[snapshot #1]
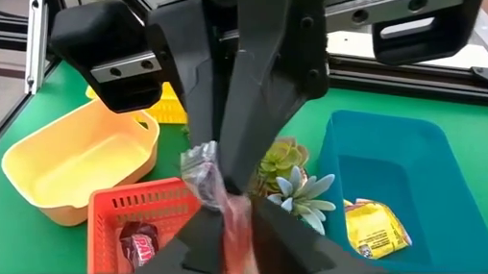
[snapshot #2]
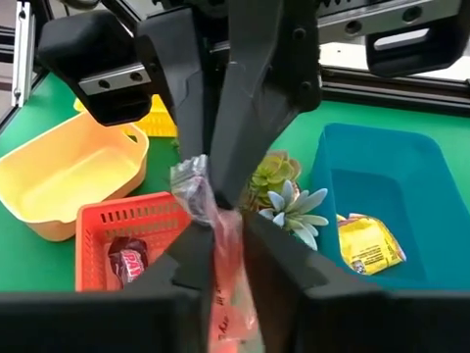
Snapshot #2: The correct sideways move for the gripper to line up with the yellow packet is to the right.
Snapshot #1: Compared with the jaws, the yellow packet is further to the right in the image.
